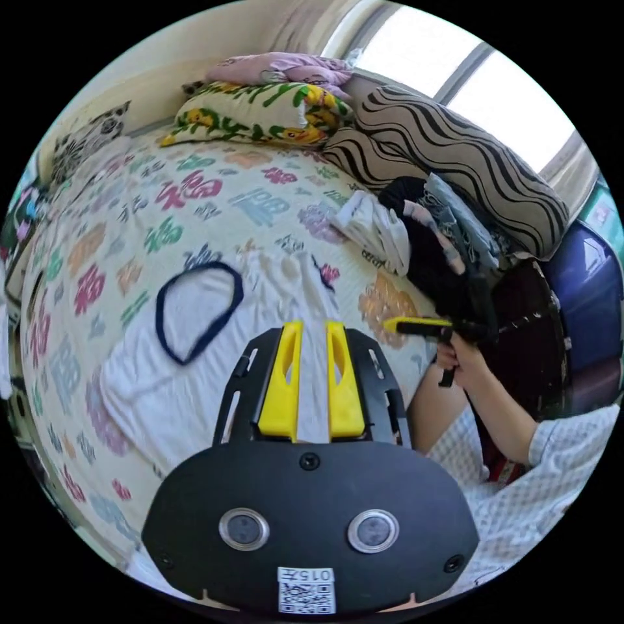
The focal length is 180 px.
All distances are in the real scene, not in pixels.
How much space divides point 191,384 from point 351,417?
0.358 m

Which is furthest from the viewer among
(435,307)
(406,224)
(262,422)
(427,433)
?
(435,307)

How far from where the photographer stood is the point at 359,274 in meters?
0.514

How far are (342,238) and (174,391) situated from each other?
0.608 metres

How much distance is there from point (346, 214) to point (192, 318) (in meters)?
0.559

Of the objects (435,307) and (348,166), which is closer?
(435,307)

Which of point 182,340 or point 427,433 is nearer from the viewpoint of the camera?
point 182,340

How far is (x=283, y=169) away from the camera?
63.1cm

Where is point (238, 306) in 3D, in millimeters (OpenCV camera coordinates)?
(-167, -27, 375)

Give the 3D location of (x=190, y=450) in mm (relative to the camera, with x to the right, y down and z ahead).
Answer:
(-245, 256, 250)

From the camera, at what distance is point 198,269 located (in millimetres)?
373

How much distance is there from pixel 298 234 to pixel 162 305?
1.329ft

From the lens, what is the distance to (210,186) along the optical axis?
47.7 centimetres

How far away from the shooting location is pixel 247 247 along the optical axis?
432 mm

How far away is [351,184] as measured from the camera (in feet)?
2.451

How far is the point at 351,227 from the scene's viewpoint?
52.5 cm

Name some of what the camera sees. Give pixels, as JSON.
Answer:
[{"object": "bed", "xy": [97, 253]}]

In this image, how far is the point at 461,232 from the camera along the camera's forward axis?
421 millimetres
